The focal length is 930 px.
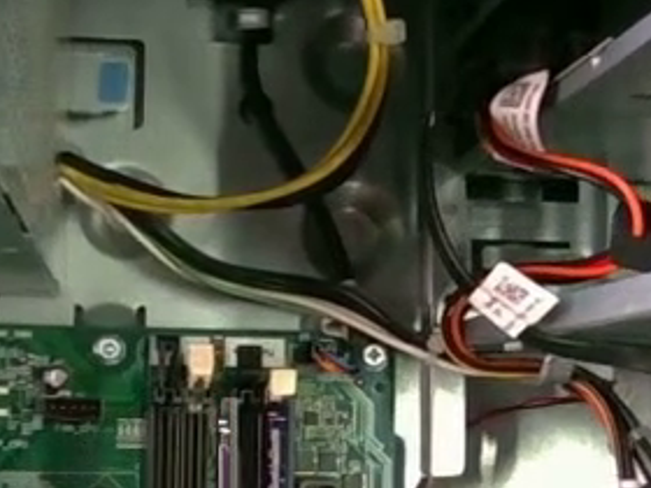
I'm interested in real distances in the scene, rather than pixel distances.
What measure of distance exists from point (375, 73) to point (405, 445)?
0.110m

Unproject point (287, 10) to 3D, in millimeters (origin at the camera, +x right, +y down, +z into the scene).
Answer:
(-12, -68, 282)

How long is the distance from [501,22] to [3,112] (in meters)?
0.155

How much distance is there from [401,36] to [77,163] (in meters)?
0.087

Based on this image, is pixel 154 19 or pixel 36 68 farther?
pixel 154 19

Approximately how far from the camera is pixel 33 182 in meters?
0.172

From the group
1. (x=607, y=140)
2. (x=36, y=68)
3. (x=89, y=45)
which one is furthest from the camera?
(x=89, y=45)

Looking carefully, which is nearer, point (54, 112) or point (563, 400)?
point (54, 112)

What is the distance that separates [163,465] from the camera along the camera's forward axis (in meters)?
0.237

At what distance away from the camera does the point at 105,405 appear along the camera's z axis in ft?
0.788

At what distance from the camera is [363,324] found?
0.820 ft

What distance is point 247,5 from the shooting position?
27.7cm

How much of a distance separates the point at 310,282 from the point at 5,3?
140mm

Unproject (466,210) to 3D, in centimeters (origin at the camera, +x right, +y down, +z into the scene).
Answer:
(3.9, -0.9, 27.7)

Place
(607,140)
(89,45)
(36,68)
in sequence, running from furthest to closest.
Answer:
(89,45) > (607,140) > (36,68)

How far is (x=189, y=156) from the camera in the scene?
0.268m

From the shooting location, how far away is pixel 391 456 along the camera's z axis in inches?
10.01

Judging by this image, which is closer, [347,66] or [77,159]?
[77,159]

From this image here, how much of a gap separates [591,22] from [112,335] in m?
0.135

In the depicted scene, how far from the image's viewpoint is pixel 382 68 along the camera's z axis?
8.15 inches

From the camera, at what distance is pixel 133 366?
0.244 meters

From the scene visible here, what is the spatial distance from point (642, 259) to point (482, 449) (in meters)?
0.101

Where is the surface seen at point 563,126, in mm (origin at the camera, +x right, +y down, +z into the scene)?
(54, -26, 229)
